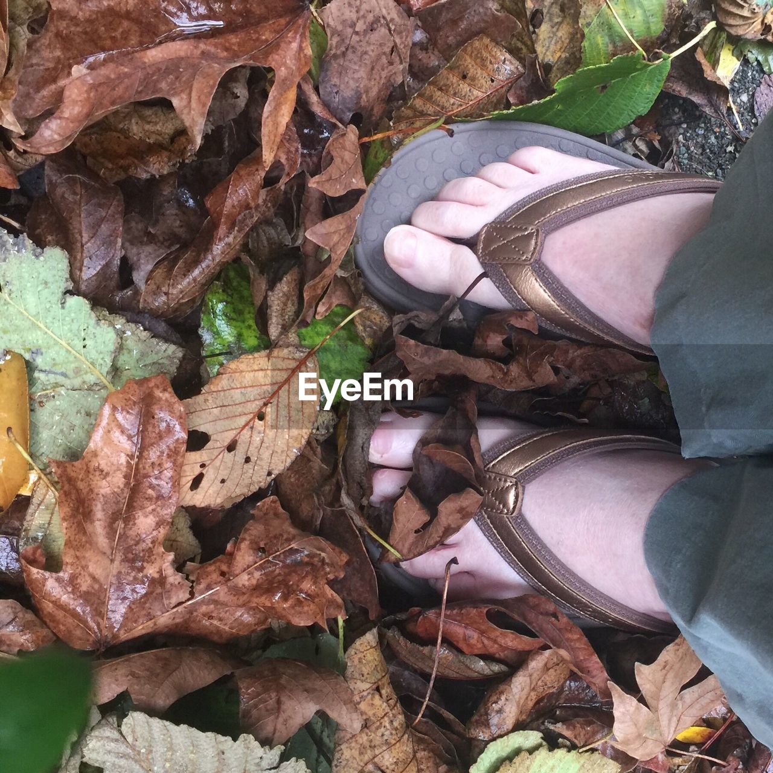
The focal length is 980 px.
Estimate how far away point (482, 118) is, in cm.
52.8
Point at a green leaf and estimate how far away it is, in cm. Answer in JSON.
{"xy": [598, 96], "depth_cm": 52.9}
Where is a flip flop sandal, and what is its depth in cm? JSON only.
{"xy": [512, 226], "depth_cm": 53.1}
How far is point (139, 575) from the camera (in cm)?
44.4
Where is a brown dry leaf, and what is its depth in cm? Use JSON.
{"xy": [116, 522], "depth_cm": 43.9}
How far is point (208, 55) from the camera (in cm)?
43.7
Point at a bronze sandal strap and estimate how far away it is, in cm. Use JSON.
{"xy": [551, 214], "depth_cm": 52.4}
